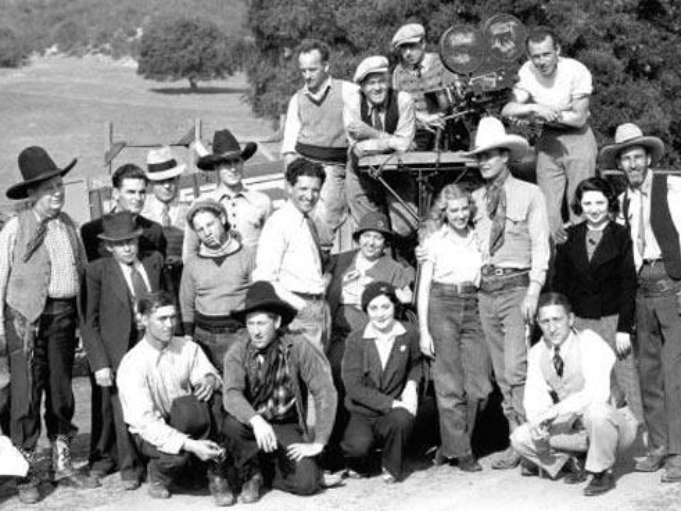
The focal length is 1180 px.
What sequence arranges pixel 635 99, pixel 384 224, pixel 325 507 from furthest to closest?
pixel 635 99, pixel 384 224, pixel 325 507

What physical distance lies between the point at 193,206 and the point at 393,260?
127cm

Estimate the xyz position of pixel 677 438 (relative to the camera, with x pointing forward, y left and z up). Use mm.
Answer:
(6469, -1842, -997)

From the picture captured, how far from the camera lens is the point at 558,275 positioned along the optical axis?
6.78 m

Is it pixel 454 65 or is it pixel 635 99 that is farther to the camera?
pixel 635 99

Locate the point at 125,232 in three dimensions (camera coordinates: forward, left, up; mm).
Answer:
(6701, 1216, 129)

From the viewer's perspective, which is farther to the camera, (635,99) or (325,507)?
(635,99)

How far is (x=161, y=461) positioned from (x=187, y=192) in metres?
8.61

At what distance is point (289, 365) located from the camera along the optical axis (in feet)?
21.2

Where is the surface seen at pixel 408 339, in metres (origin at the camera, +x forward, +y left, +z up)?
(6.73, -0.39, -0.48)

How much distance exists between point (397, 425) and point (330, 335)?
0.79m

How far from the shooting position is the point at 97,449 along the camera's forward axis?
6885 mm

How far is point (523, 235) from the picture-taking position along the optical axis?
22.0 ft

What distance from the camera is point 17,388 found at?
6.59m

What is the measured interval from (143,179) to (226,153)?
2.21 feet

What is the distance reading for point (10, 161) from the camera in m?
30.2

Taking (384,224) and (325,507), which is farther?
(384,224)

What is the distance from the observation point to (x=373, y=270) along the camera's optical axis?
7043 mm

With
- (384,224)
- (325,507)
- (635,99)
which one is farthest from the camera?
(635,99)

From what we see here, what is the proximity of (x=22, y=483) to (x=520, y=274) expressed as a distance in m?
2.98

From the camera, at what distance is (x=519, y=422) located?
6.74 m

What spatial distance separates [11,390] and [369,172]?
266 cm

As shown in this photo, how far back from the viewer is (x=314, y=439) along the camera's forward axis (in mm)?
6750
